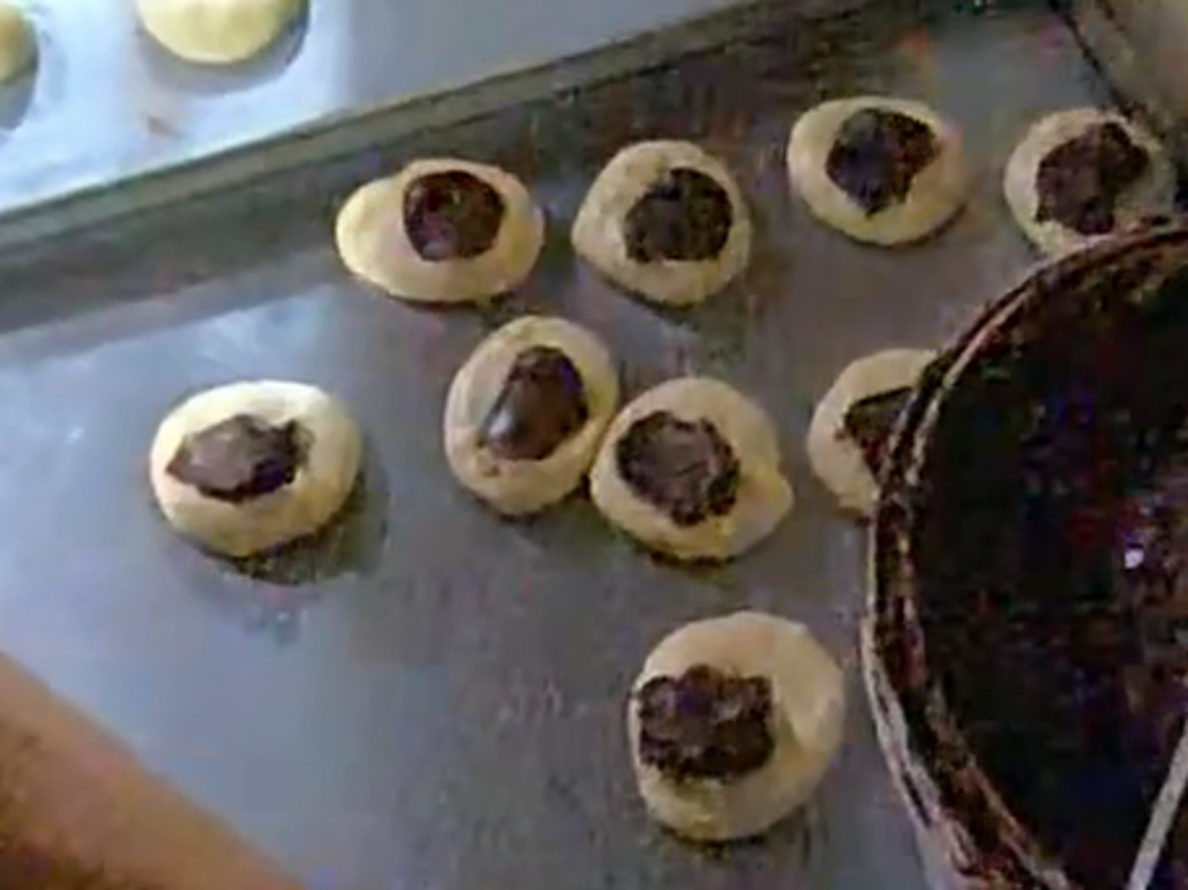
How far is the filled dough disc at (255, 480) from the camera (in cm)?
64.5
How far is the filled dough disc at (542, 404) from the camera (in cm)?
65.2
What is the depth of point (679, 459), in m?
0.63
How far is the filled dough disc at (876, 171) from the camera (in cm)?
71.0
